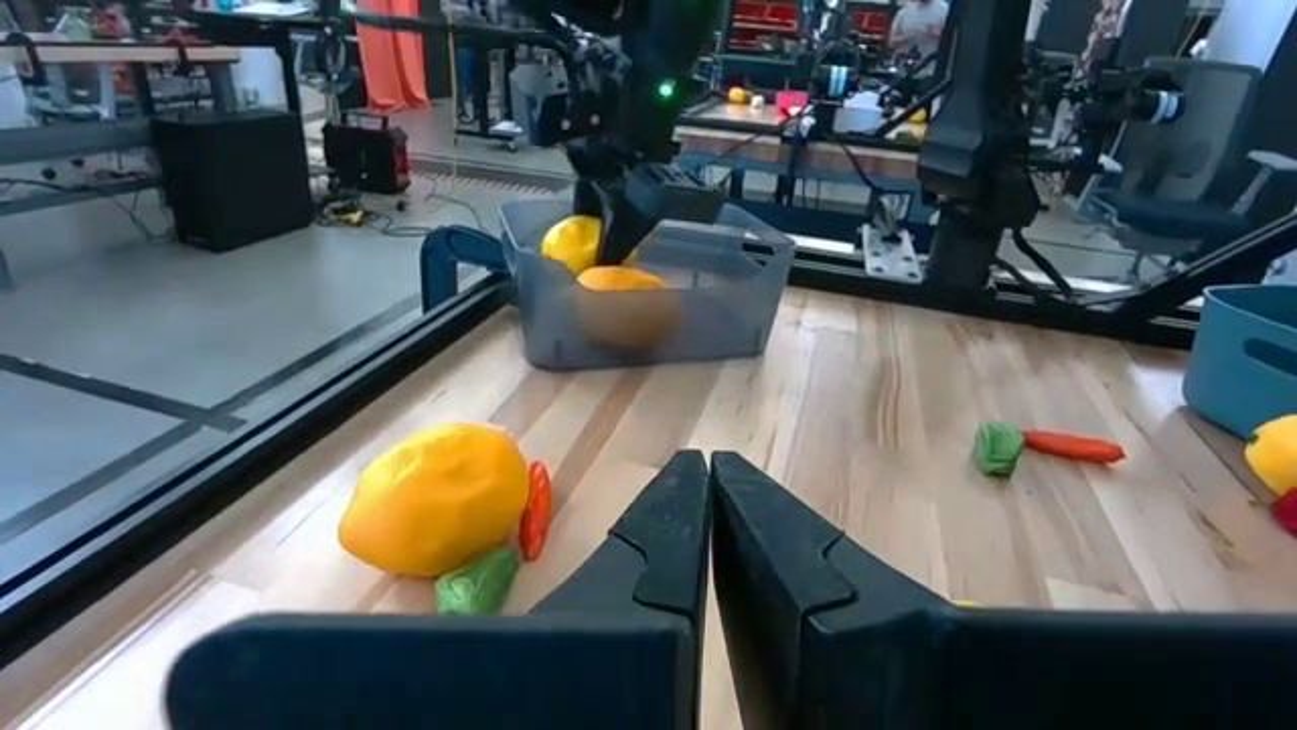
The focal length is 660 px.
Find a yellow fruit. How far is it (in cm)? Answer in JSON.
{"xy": [438, 497], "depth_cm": 25.3}
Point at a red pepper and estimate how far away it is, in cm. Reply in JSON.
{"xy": [533, 526], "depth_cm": 29.4}
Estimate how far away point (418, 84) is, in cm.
537.9
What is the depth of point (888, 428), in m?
0.407
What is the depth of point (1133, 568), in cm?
30.6
